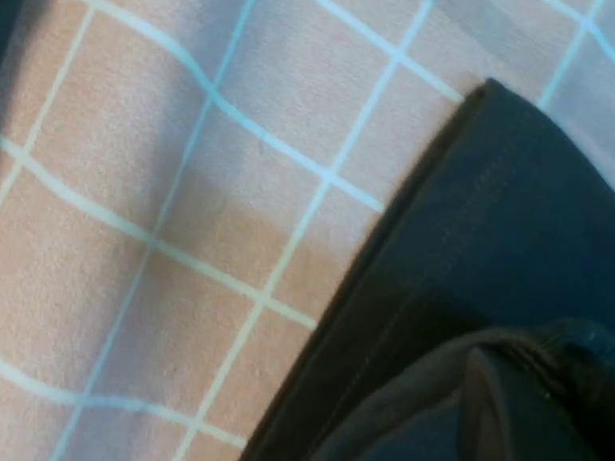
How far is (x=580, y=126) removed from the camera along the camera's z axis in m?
0.245

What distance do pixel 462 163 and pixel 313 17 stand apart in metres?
0.064

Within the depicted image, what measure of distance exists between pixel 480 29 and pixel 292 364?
0.116m

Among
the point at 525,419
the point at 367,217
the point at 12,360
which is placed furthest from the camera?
the point at 367,217

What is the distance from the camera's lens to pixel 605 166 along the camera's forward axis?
0.252m

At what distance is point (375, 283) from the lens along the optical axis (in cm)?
22.1

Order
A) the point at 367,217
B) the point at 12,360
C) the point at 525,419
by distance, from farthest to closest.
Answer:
the point at 367,217 → the point at 12,360 → the point at 525,419

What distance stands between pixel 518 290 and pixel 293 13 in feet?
0.379

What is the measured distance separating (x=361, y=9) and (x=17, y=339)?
0.426 ft

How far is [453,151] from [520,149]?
0.024 meters

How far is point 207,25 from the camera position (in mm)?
186

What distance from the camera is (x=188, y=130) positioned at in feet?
0.613

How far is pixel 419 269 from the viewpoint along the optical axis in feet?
0.737

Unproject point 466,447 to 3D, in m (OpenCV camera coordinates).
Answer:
(0.025, 0.034, 0.117)

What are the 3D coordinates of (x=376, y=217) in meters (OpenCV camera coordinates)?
(0.021, -0.004, 0.220)

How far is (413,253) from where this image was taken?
0.733 ft

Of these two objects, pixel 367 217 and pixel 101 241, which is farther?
pixel 367 217

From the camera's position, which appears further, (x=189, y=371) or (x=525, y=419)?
(x=189, y=371)

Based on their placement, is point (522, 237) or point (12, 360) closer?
point (12, 360)

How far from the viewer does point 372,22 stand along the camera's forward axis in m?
0.209

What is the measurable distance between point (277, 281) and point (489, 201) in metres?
0.073

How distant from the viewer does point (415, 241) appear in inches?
8.79

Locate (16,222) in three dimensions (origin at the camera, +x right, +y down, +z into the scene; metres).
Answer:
(-0.072, -0.002, 0.174)
